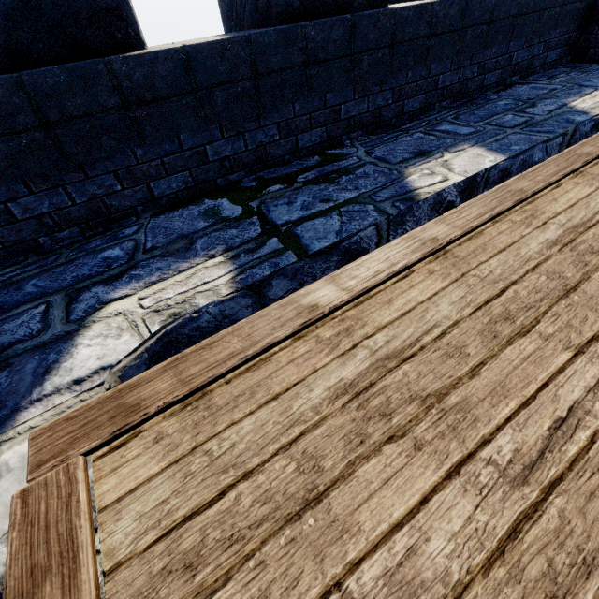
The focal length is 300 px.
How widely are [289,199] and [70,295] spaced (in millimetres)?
1666

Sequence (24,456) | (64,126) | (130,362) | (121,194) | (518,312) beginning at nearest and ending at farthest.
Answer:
(24,456) < (518,312) < (130,362) < (64,126) < (121,194)

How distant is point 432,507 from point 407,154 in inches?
113

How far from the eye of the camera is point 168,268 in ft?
6.38

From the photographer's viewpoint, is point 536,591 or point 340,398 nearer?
point 536,591

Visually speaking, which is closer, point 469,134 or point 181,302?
point 181,302

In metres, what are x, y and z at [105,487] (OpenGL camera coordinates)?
(-0.67, -0.65, -1.03)

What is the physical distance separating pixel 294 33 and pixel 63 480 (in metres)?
3.27

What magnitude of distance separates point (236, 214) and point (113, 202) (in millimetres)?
1014

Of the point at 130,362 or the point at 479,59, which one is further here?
the point at 479,59

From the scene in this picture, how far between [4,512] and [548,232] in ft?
9.20

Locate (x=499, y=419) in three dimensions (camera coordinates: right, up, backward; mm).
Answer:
(698, -420, -1047)

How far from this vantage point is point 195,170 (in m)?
2.64

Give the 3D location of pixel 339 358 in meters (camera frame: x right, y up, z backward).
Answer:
(0.17, -0.26, -1.30)

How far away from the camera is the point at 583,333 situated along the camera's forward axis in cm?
125

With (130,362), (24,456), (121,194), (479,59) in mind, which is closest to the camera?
(24,456)

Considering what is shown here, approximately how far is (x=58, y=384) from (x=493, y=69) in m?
5.69

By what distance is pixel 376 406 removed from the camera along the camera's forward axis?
3.70 ft

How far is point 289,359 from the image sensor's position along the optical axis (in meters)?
1.33

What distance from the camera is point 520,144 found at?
2.72 m

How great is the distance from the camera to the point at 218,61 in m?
2.30

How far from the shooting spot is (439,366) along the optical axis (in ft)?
4.00

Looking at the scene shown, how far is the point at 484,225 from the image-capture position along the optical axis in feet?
6.19
